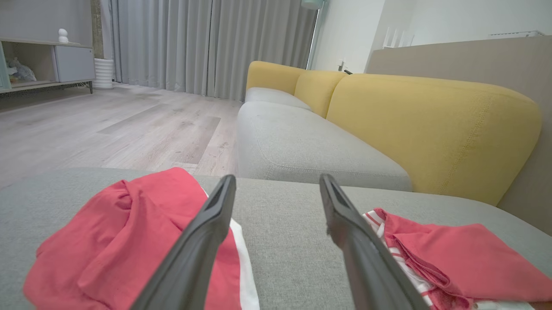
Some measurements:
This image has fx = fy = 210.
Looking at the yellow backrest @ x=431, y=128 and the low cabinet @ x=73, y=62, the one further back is the low cabinet.
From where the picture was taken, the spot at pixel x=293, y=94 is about 2.79 metres away.
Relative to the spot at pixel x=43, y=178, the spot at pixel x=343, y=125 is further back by 1.07 metres.
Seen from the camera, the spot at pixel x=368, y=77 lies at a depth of 1.25 metres.
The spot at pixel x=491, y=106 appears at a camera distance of 0.59 metres.
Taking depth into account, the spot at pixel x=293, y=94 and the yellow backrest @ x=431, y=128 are 2.23 metres apart.
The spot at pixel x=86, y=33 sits 2.40 metres from the camera.
